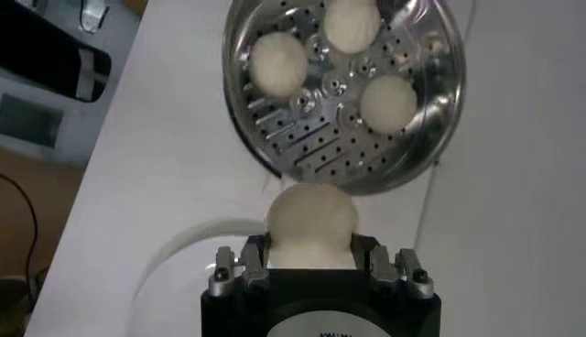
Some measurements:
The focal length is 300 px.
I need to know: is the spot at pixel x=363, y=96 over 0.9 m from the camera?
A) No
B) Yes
A)
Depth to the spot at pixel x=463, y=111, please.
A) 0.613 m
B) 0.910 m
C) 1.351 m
A)
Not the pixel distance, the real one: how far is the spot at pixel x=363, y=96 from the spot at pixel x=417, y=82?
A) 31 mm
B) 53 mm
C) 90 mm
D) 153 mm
C)
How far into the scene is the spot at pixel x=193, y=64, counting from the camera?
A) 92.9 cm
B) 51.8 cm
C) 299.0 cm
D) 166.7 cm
B)
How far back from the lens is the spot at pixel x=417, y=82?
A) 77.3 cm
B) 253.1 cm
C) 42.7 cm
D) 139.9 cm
C)
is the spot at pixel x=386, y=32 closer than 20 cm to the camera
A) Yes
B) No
B)
